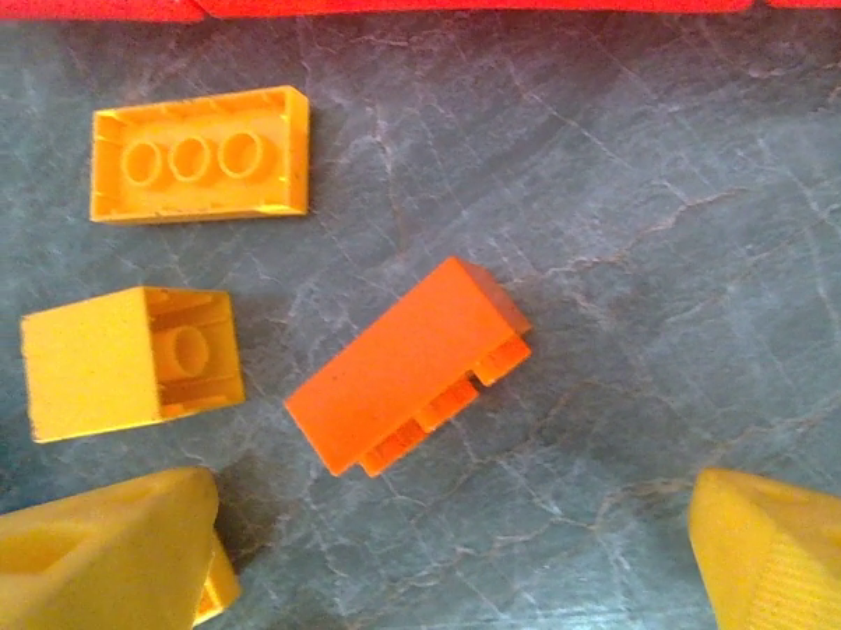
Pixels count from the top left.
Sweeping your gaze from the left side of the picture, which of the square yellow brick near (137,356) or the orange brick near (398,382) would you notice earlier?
The square yellow brick.
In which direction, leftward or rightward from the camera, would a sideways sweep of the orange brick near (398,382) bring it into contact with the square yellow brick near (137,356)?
Leftward.
